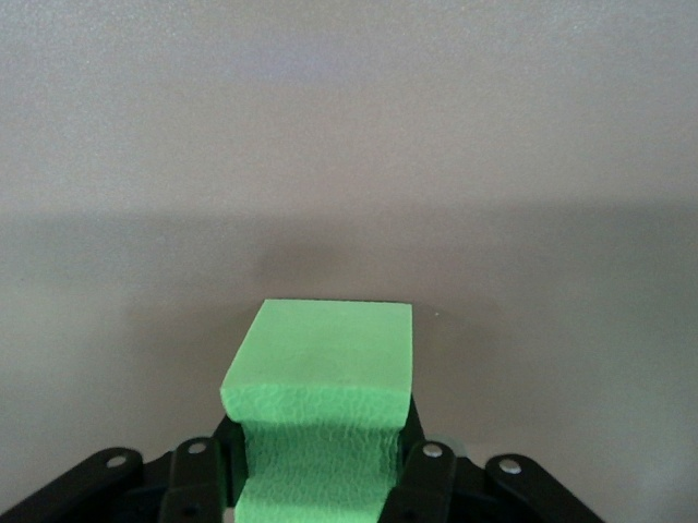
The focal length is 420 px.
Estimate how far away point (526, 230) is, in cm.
17.0
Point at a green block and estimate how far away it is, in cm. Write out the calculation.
Location: (316, 387)
Edges: (226, 411), (407, 411)
Apparent size = 407 - 226 = 181 px
True size ≈ 5.6 cm
Depth = focal length · true size / apparent size = 420 · 5.6 / 181 = 13.0 cm
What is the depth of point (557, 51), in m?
0.148
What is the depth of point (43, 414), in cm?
19.9
